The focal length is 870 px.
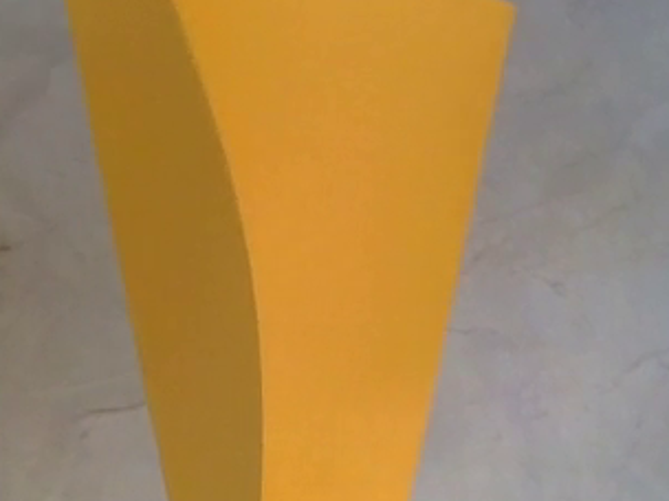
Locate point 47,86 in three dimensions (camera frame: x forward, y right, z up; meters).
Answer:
(0.210, -0.071, 0.041)

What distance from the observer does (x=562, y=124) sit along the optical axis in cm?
36.5

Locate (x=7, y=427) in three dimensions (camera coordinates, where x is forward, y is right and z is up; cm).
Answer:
(19.3, -7.5, -4.1)

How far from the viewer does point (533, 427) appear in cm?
32.9

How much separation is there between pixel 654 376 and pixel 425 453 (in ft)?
0.502

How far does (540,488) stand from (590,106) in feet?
0.535

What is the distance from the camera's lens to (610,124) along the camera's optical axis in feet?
1.284

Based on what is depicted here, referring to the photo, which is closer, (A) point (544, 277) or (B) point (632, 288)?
(A) point (544, 277)

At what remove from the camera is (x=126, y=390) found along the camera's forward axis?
0.215 meters

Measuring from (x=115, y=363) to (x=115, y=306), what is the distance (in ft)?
0.047

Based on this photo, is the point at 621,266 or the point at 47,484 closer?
the point at 47,484

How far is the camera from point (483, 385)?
0.311 metres

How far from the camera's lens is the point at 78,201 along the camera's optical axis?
212 millimetres

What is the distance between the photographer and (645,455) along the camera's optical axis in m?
0.381

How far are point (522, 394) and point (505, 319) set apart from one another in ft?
0.095

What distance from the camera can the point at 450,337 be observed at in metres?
0.302

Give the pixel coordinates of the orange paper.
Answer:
(322, 249)

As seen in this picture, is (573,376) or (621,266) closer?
(573,376)
